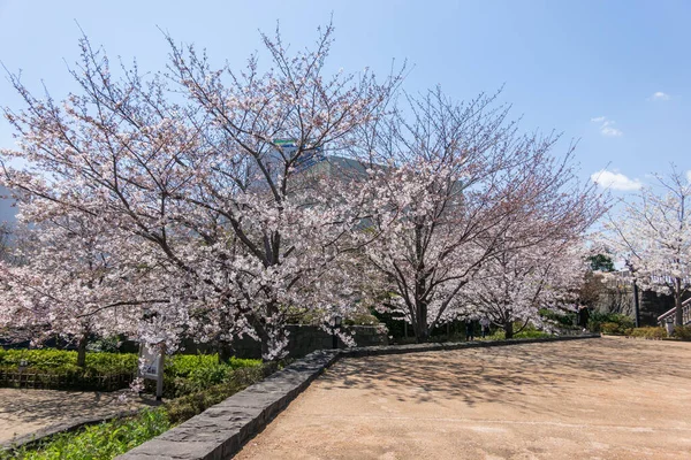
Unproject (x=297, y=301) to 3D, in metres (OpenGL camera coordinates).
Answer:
(-0.89, -1.34, -8.72)

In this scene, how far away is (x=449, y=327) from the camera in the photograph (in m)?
21.7

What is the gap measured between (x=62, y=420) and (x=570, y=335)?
16.1 m

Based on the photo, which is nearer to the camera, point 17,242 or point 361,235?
point 361,235

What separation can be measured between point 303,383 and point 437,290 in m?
9.28

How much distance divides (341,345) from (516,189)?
22.8 feet

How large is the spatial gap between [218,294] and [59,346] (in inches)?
550

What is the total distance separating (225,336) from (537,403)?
5.24 metres

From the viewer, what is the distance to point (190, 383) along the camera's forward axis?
28.7 feet

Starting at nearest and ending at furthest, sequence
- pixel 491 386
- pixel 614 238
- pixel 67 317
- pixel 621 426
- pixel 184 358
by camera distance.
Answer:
pixel 621 426, pixel 491 386, pixel 67 317, pixel 184 358, pixel 614 238

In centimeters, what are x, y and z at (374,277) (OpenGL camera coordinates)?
(80, -131, -1281)

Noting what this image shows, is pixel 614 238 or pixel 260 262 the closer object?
pixel 260 262

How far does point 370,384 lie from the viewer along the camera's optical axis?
6711 millimetres

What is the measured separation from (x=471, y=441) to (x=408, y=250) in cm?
852

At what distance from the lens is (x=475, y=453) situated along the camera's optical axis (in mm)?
3752

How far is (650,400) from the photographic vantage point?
603cm

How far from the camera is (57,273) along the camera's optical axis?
10781 mm

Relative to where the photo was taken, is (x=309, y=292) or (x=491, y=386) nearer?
(x=491, y=386)

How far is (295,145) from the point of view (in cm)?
998

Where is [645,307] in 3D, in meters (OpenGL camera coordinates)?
(16.13, -4.18, -25.20)

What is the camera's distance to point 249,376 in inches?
258

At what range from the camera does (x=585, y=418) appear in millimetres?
4980

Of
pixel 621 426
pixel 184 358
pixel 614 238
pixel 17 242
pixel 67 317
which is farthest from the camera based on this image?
pixel 614 238
